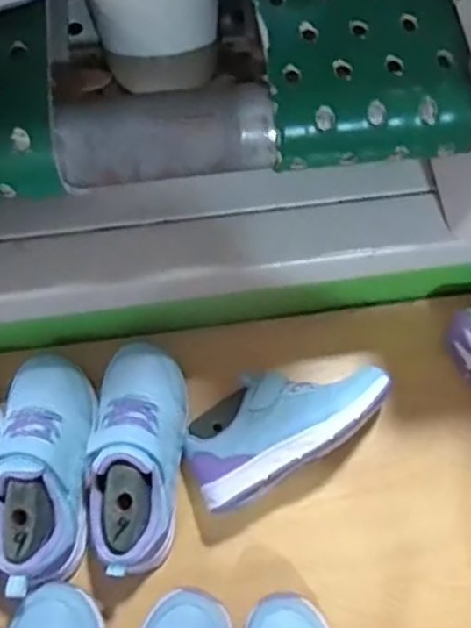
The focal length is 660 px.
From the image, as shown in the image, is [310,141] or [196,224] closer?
[310,141]

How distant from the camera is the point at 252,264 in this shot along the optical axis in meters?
0.534

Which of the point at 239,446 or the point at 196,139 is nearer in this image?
the point at 196,139

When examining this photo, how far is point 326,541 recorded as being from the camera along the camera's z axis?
0.577 metres

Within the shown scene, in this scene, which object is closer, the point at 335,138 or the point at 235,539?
the point at 335,138

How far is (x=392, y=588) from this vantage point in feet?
1.846

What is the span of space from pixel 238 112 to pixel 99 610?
1.317 ft

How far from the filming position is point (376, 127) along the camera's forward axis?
0.419m

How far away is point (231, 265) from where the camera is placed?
53.6cm

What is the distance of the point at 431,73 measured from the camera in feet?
1.392

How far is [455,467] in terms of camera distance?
1.915 ft

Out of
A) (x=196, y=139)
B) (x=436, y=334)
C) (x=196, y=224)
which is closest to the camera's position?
(x=196, y=139)

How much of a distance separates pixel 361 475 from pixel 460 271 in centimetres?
20.6

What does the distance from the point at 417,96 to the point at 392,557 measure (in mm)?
381

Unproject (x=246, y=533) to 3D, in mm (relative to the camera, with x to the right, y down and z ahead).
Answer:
(11, 185, 574)

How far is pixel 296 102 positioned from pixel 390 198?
146 millimetres

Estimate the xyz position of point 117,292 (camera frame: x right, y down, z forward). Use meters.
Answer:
(-0.094, -0.018, 0.537)

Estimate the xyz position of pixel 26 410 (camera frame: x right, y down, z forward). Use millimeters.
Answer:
(-168, 77, 555)

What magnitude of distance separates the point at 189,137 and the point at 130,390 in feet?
0.780

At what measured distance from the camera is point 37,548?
0.509 m

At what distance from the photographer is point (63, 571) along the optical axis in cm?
55.0

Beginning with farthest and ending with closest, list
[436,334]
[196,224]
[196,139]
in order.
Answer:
[436,334] > [196,224] > [196,139]

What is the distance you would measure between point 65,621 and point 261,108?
404mm
